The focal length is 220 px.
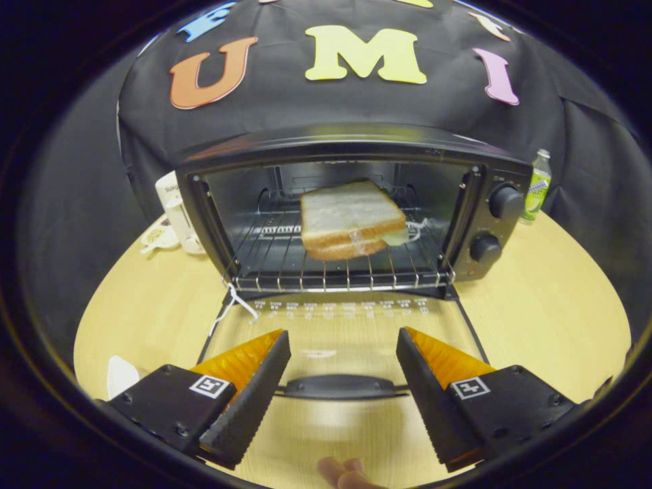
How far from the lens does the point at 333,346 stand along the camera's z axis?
19.7 cm

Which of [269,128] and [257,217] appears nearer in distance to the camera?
[257,217]

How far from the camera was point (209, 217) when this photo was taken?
181 mm

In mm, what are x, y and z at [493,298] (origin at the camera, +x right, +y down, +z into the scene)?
(211, 77, 217)

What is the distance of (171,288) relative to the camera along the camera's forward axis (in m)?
0.277

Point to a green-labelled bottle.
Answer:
[536, 187]

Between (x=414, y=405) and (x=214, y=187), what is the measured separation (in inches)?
11.12

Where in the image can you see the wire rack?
(286,261)

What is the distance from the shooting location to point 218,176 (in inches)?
7.07

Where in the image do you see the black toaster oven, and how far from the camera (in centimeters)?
[490,197], 14.1 centimeters

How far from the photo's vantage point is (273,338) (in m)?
0.134

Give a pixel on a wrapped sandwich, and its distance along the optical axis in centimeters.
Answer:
[351, 218], 18.5 centimeters

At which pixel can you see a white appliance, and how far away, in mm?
(176, 207), 255 mm

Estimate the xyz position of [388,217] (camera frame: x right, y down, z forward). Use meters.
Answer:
(0.051, -0.026, 0.179)

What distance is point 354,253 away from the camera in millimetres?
177

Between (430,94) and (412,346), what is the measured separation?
69.7 cm

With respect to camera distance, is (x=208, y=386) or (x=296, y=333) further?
(x=296, y=333)

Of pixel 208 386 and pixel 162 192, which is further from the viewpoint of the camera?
pixel 162 192

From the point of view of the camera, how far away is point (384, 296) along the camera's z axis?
24.5 centimetres

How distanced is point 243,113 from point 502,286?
728 millimetres

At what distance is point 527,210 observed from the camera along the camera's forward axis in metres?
0.305

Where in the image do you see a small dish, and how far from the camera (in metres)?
(156, 236), 0.376 metres

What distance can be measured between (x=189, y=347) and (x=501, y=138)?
0.971 m
